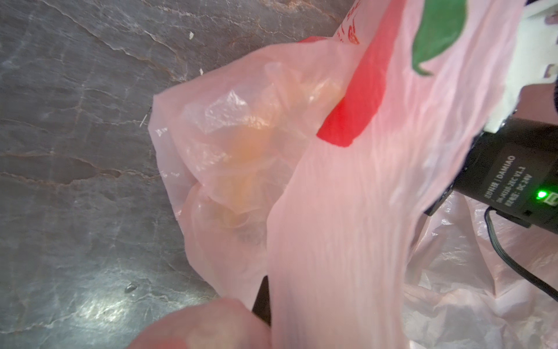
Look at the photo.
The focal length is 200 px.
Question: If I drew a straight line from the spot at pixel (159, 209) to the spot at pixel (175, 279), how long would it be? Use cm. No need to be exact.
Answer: 5

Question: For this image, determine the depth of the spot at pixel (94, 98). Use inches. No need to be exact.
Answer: 5

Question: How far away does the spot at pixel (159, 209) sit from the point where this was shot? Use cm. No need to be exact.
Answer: 14

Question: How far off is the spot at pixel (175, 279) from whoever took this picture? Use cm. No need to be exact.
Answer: 14

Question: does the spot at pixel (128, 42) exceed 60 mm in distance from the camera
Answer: Yep.

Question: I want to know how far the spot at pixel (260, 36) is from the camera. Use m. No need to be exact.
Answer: 0.19

